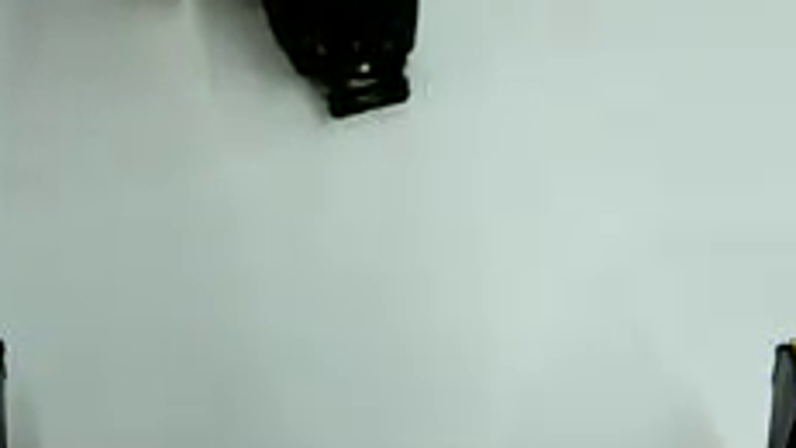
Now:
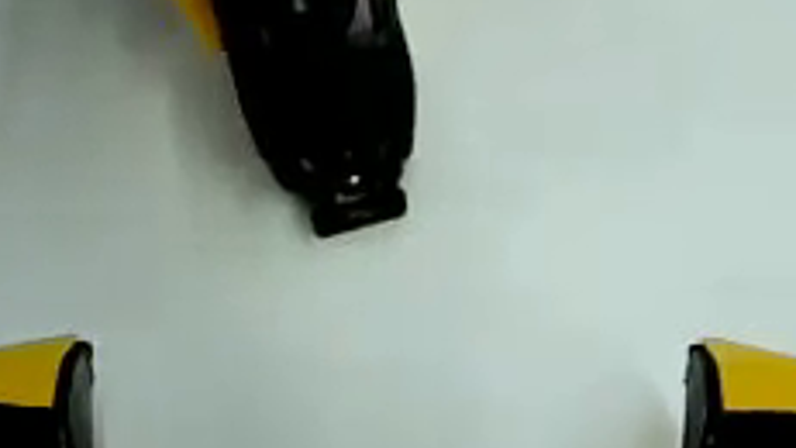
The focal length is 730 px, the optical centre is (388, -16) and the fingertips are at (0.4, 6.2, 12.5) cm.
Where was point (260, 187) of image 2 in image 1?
[278, 74]
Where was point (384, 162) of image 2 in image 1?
[390, 54]
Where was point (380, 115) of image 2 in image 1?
[387, 14]
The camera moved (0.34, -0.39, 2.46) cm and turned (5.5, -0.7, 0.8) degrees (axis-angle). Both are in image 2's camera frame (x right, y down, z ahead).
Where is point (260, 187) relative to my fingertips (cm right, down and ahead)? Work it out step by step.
Same point in image 1: (278, 74)
Lens distortion: too large to triangulate
Estimated depth ≈ 19.2 cm
Right of the camera ≈ -3.5 cm
Down from the camera ≈ 5.5 cm
Offset = (right, down, depth) - fingertips = (-3.5, 5.5, 19.2) - (0.4, 6.2, 12.5) = (-3.9, -0.7, 6.7) cm
Between the fingers? no
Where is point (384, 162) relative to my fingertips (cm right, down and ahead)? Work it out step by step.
Same point in image 1: (390, 54)
Lens distortion: too large to triangulate
Estimated depth ≈ 17.6 cm
Right of the camera = (x - centre x) * depth / focal length = (384 - 388) * 17.6 / 730 = -0.1 cm
Down from the camera = (y - centre y) * depth / focal length = (162 - (-16)) * 17.6 / 730 = 4.3 cm
Offset = (right, down, depth) - fingertips = (-0.1, 4.3, 17.6) - (0.4, 6.2, 12.5) = (-0.5, -1.9, 5.1) cm
Between the fingers? no
